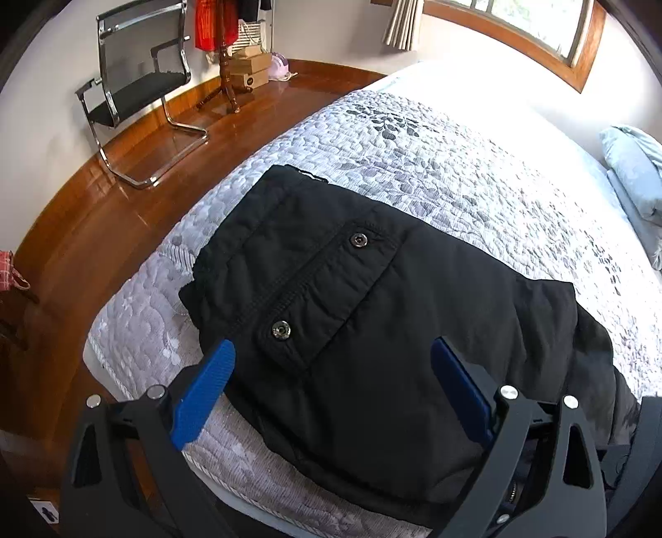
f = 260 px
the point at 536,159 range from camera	0.52 m
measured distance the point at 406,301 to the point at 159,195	1.28 m
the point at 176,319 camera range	0.20 m
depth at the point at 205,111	1.43 m
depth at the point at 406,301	0.17 m
